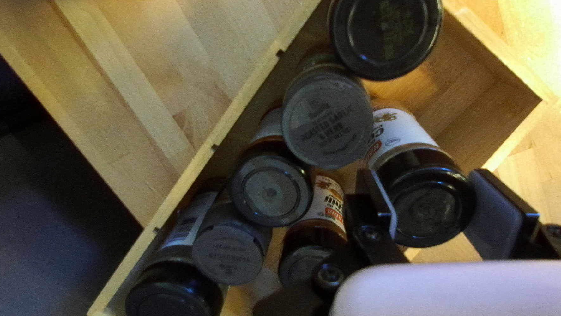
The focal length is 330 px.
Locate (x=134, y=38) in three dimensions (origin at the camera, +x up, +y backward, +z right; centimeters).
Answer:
(9.3, -26.4, -11.4)

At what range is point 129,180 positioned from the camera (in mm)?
320

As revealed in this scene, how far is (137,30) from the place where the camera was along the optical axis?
0.261 metres

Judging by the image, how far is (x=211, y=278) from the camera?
19.1 centimetres

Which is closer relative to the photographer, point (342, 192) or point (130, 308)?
point (130, 308)

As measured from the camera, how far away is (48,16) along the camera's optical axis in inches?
10.44

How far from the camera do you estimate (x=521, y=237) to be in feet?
0.384

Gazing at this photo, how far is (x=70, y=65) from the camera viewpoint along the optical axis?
11.00 inches

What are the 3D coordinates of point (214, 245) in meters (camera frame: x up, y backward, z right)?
(-0.048, -0.182, -0.036)

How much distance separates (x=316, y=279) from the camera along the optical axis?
0.100 metres

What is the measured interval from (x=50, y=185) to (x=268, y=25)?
0.369 metres

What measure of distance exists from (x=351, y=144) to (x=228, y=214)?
0.079 m

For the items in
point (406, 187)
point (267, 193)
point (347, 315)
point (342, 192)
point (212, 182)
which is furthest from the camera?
point (212, 182)

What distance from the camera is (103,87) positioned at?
0.284 m

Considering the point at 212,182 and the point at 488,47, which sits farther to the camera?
the point at 212,182

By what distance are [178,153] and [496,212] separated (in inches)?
9.81

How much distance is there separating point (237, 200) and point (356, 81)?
83mm

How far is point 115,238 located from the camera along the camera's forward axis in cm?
48.1

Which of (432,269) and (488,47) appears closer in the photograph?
(432,269)

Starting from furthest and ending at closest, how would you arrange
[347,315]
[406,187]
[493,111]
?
[493,111], [406,187], [347,315]

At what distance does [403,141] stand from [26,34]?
301mm

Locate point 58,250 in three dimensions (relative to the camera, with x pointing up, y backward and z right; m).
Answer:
(-0.114, -0.409, -0.272)

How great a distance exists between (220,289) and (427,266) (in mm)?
152
